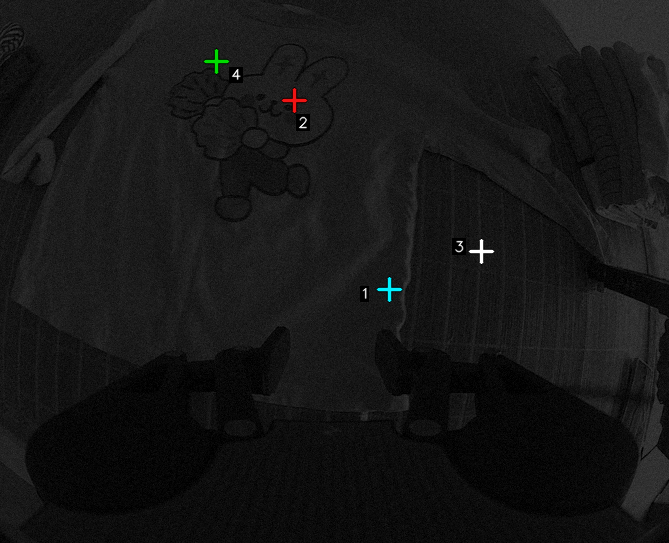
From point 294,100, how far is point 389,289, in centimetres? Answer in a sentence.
The direct distance between point 294,100 and point 389,289 works out to 22.0 cm.
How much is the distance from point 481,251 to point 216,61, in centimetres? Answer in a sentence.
Between point 481,251 and point 216,61, the distance is 37.3 cm.
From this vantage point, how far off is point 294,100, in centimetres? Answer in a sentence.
Point 294,100 has a depth from the camera of 29.0 cm.
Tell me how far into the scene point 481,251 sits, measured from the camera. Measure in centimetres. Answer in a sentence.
In this image, the depth of point 481,251 is roughly 28.7 cm.
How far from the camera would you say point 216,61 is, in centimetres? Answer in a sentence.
Point 216,61 lies at roughly 28.7 cm from the camera.
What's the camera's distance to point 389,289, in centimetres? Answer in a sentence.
From the lens, point 389,289 is about 25.4 cm away.
